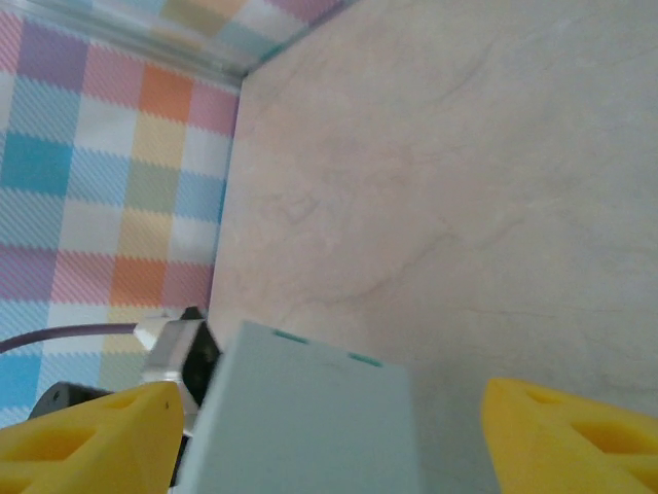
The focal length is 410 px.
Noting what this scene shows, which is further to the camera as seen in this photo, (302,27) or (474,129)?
(302,27)

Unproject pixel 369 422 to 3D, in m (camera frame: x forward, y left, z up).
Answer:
(0.195, -0.022, -0.084)

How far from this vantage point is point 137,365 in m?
0.745

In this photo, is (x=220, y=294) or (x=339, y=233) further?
(x=220, y=294)

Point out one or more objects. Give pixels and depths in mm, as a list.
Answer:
- box (303,422): 182 mm

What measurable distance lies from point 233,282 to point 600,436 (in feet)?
2.072

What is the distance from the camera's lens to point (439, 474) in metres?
0.300

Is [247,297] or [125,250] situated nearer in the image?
[247,297]

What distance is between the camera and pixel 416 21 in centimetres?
38.1

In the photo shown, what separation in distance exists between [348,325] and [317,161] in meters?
0.208

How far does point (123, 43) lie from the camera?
0.687 metres

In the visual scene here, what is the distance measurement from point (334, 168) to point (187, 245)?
42.9cm

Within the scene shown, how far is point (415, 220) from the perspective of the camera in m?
0.351

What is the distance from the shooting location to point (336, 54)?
0.491 metres

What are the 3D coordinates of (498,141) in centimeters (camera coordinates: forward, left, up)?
(29.4, -12.7, 7.8)

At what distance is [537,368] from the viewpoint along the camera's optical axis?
0.251 meters

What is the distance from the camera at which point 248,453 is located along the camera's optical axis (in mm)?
162

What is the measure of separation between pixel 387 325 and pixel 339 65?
31.4cm
